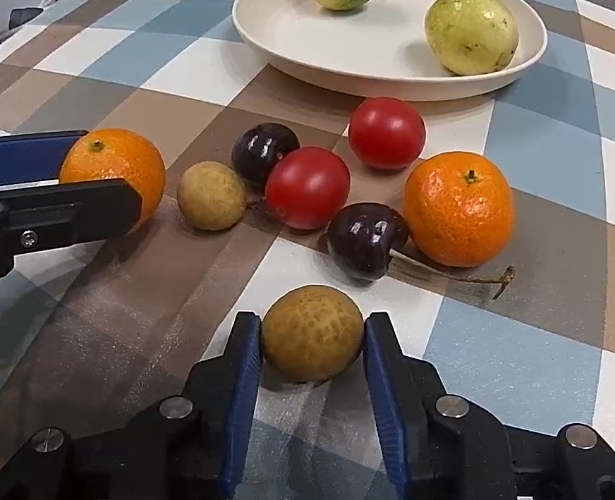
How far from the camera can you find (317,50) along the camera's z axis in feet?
0.79

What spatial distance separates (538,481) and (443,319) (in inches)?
3.08

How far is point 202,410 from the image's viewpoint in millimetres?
83

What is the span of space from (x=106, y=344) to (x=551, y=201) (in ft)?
0.62

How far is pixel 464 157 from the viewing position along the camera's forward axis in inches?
5.46

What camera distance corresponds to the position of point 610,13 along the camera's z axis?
296mm

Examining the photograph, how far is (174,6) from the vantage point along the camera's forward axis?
0.30 m

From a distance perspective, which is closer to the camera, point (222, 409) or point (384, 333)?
point (222, 409)

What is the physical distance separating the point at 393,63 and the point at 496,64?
0.196 ft

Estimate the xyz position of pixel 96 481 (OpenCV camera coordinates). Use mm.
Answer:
(-39, 44, 66)

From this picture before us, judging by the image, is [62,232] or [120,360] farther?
[120,360]

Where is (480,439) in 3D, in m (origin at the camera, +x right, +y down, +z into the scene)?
(0.031, 0.035, 0.069)

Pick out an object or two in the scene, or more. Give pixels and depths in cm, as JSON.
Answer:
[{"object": "brown longan", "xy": [314, 333], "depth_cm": 11.0}, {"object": "cream plate", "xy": [291, 44], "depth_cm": 24.6}]

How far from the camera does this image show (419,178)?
13.9cm

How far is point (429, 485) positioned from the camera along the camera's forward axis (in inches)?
2.66

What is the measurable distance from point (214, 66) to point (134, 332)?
170 millimetres

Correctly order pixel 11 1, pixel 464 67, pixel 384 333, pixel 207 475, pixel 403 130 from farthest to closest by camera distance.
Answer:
pixel 11 1
pixel 464 67
pixel 403 130
pixel 384 333
pixel 207 475

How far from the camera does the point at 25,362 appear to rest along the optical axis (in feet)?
0.44
